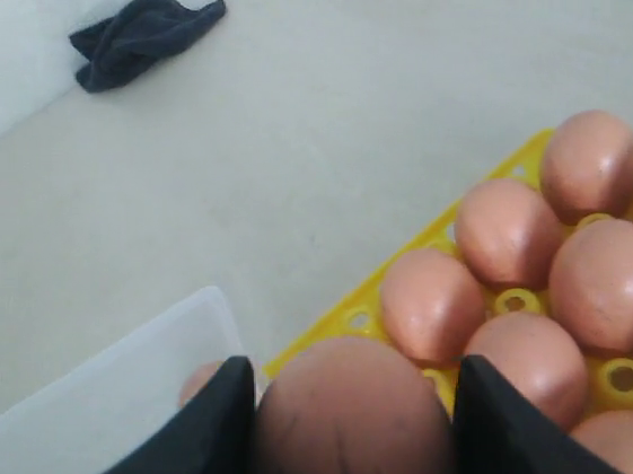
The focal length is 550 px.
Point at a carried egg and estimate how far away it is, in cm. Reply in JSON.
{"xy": [353, 440], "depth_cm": 9.3}
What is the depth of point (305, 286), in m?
0.346
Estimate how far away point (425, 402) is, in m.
0.104
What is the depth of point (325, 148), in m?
0.440
